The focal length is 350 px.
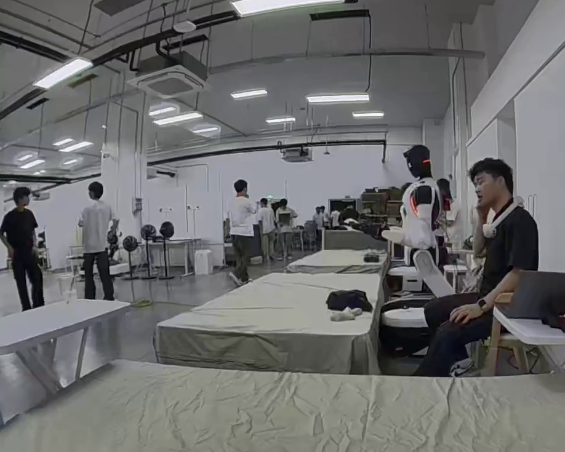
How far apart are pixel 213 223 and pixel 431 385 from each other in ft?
22.894

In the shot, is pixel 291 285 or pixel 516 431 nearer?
pixel 516 431

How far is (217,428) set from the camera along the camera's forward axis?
0.780 m

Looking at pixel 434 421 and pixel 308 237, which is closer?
pixel 434 421

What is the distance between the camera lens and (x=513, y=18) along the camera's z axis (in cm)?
404.0

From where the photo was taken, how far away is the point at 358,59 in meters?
6.782

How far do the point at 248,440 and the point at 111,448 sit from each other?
0.354m

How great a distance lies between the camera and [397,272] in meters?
4.474

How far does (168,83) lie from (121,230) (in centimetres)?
413.0

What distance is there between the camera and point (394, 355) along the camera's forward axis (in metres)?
2.224

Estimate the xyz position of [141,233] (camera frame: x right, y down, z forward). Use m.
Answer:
(-2.987, 0.078, 7.115)

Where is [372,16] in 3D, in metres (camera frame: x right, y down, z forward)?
(1.499, -4.199, 6.059)

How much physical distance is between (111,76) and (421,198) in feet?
28.366

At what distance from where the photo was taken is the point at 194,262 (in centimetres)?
710.2

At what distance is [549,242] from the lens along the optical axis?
6.802ft

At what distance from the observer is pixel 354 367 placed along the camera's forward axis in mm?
1457

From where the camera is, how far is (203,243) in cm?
752.1

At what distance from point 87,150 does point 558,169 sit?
9.838 meters

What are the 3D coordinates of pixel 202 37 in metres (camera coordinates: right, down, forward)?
(-1.820, -3.962, 6.755)

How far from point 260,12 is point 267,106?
15.406ft

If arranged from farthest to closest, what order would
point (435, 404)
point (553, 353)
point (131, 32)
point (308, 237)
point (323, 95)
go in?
point (308, 237) → point (323, 95) → point (131, 32) → point (553, 353) → point (435, 404)

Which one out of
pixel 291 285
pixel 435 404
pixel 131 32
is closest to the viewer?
pixel 435 404

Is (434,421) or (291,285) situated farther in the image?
(291,285)
